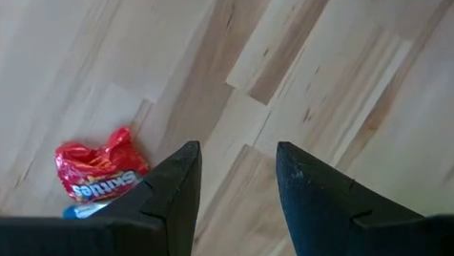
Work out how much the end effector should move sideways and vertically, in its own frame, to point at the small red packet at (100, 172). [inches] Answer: Left 4.2 inches, down 3.4 inches.
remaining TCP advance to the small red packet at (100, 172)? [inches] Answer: 5.0 inches.
